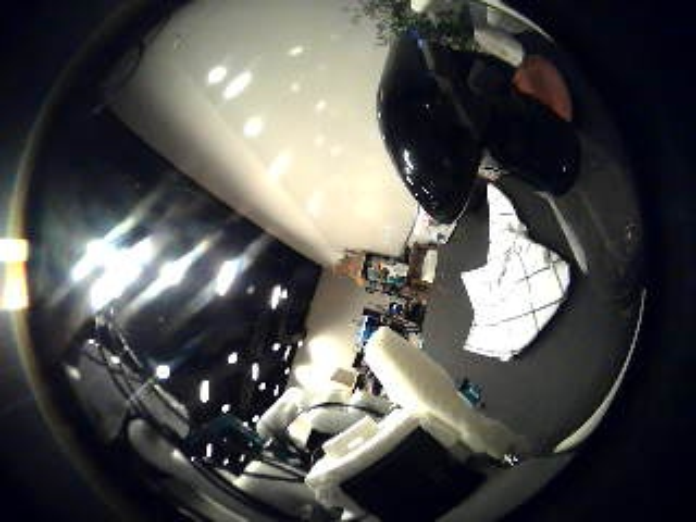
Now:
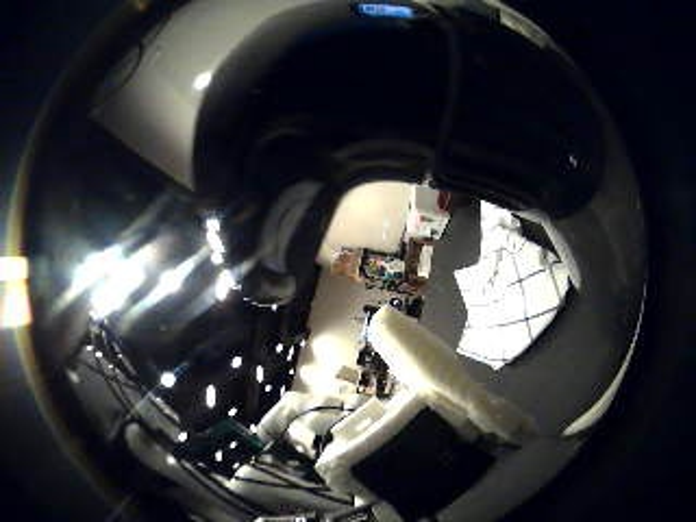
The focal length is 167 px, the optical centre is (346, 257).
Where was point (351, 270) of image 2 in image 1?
[353, 273]
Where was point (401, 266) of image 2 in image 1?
[404, 270]
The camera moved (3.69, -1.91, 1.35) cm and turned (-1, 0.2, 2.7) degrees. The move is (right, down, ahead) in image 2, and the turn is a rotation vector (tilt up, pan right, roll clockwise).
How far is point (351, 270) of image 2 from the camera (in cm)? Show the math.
Same point in image 1: (353, 273)
Lens distortion: small
Corrected for the turn = (353, 273) rotated by (1, -0.2, -2.7) degrees = (353, 270)
Parallax in x = 353 - 351 = 2 px, too small to triangulate
Depth: about 282.3 cm
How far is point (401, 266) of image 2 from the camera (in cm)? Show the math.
Same point in image 1: (404, 270)
Lens distortion: small
Corrected for the turn = (404, 270) rotated by (1, -0.2, -2.7) degrees = (404, 264)
Parallax in x = 404 - 401 = 3 px, too small to triangulate
Depth: about 165.4 cm
